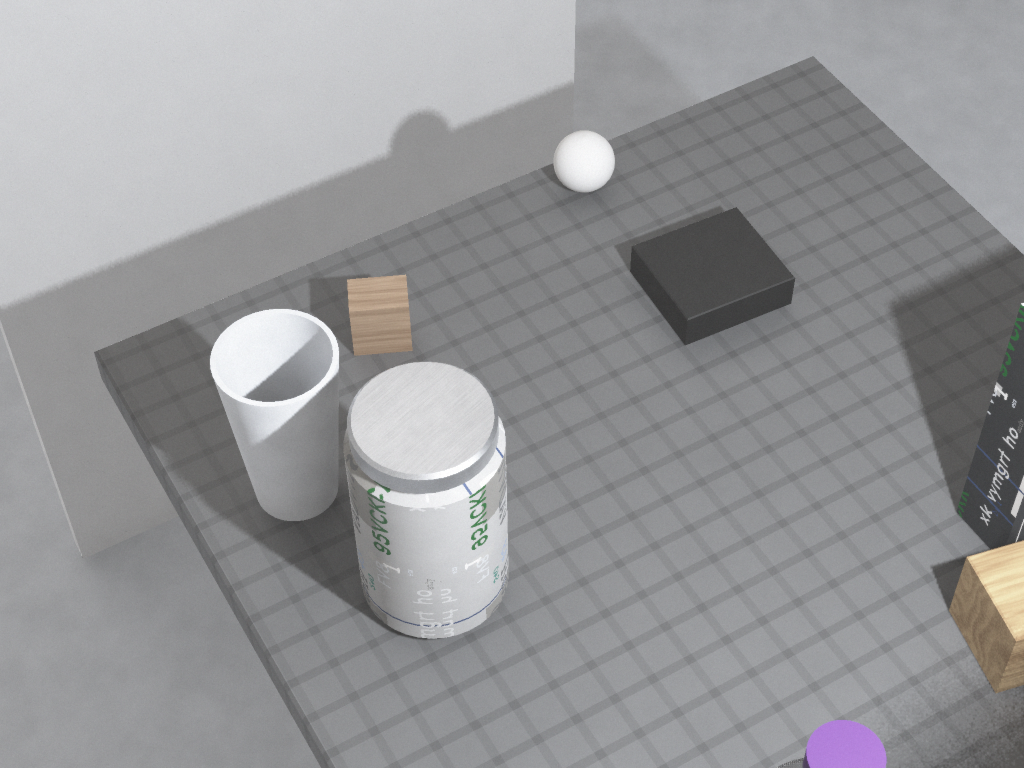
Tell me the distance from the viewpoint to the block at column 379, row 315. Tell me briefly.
Maybe 41.5 inches.
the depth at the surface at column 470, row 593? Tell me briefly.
I'd estimate 36.3 inches.
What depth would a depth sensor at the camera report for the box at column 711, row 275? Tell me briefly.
Somewhere near 42.8 inches.
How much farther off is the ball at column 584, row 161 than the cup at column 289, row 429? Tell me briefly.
8.3 inches behind.
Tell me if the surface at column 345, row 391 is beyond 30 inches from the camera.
Yes
